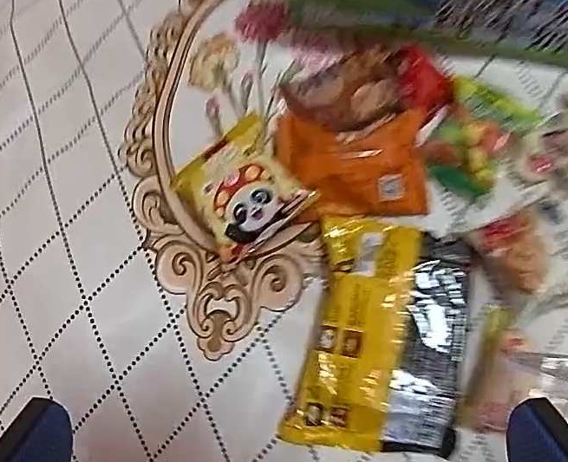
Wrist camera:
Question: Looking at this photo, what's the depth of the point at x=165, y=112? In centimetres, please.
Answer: About 42.7 centimeters

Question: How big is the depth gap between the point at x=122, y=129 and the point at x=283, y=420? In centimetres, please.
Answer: About 7.3 centimeters

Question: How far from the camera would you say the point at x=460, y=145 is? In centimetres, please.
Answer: About 37.9 centimeters

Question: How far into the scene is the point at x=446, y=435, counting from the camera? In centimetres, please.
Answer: About 33.6 centimeters

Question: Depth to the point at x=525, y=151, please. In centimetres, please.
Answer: About 37.5 centimeters

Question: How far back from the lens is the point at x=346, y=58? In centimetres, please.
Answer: About 41.9 centimeters

